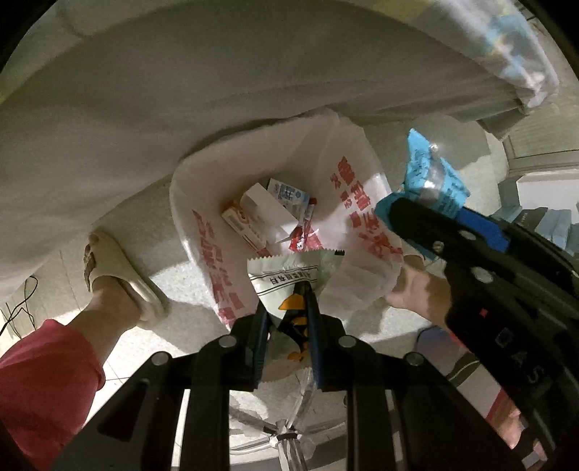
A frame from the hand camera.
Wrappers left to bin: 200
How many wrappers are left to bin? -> 200 wrappers
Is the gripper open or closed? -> Closed on a wrapper
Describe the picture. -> A black gripper holds a crinkled wrapper over an open white plastic bag with red print and some litter inside, with a person's sandalled foot on the tiled floor nearby.
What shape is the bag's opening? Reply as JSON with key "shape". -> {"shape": "oval"}
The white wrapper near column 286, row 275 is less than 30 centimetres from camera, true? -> yes
